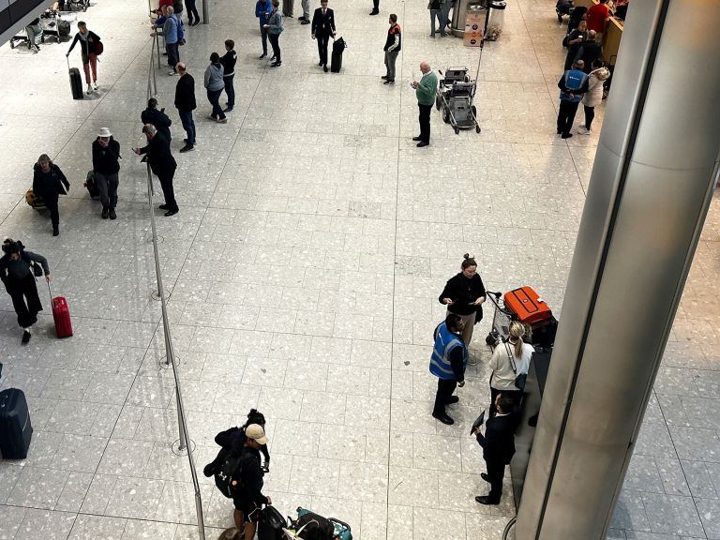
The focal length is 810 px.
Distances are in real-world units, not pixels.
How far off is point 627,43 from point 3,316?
8314mm

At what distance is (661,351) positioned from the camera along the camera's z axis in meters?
5.88

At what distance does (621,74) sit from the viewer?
16.9 ft

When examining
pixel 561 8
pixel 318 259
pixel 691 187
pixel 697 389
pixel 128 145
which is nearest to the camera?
pixel 691 187

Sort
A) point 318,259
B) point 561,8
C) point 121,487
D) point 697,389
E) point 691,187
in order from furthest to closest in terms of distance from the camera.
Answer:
point 561,8 > point 318,259 > point 697,389 > point 121,487 > point 691,187

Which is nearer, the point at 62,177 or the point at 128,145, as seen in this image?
the point at 62,177

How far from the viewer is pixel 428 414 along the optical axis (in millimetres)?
9014

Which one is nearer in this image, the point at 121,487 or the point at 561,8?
the point at 121,487

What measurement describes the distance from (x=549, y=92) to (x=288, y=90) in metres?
5.69

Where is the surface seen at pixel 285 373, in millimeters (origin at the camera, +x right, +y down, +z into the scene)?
(-880, 1223, 9474)

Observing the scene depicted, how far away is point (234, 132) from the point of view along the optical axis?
1537 cm

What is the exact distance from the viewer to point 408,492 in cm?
803

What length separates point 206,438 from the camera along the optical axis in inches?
334

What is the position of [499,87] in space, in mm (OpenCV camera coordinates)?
(3063, -4020, 18170)

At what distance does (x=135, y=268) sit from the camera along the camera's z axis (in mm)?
11303

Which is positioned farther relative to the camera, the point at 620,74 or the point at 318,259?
the point at 318,259

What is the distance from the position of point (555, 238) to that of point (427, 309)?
284 centimetres

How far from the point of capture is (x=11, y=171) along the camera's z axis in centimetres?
1368

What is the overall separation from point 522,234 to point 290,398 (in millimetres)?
5104

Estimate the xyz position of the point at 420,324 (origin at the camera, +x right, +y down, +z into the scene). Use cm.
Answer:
(78, 71, 1046)

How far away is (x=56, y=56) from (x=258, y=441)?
15.1 meters

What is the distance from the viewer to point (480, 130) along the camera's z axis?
631 inches

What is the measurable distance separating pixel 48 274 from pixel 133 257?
1.89 metres
